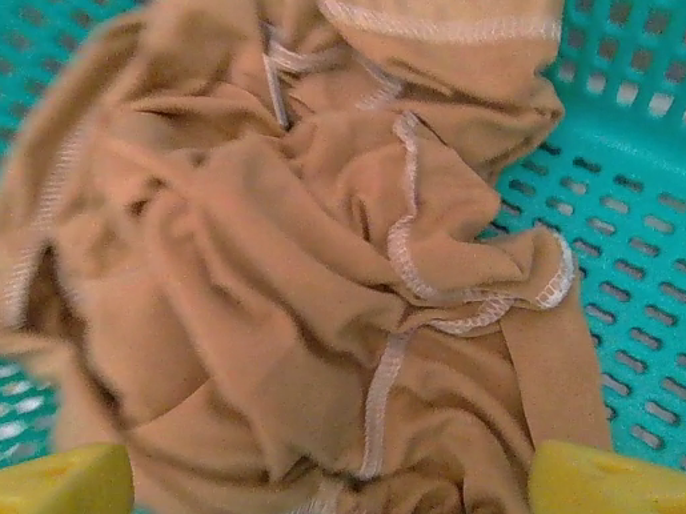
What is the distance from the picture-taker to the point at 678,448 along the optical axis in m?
0.161

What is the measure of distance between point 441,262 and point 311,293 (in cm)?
4.0

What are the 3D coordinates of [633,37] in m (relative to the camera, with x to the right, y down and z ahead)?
(0.085, -0.064, 0.156)

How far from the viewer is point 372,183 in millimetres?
163

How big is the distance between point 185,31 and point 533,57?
115 mm

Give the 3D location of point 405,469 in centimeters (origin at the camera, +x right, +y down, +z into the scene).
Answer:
(2.1, 7.1, 17.2)

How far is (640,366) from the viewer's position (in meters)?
0.172

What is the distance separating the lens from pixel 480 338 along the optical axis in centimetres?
17.7

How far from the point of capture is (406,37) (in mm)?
163

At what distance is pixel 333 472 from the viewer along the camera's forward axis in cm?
17.0

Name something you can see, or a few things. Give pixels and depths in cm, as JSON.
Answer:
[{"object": "inside-out t-shirt", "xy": [283, 261], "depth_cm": 14.7}]

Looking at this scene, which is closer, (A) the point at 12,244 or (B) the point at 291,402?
(B) the point at 291,402

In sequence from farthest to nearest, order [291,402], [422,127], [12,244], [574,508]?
[12,244], [422,127], [291,402], [574,508]

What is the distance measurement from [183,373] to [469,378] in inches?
3.63

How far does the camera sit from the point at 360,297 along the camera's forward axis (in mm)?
155

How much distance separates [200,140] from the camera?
186 millimetres

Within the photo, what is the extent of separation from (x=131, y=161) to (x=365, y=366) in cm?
9.7

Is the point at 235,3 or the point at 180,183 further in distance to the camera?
the point at 235,3
